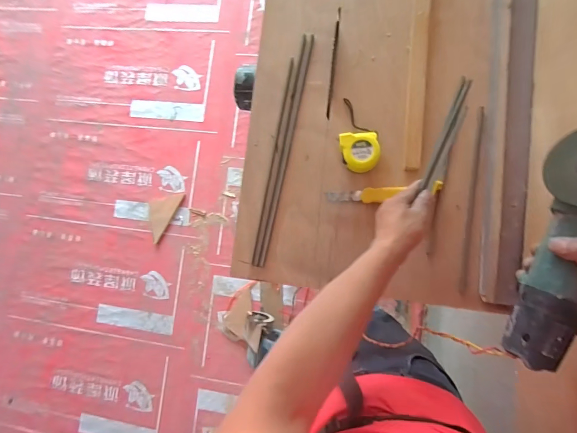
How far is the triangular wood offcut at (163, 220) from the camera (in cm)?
153.2
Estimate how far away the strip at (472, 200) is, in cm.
59.0
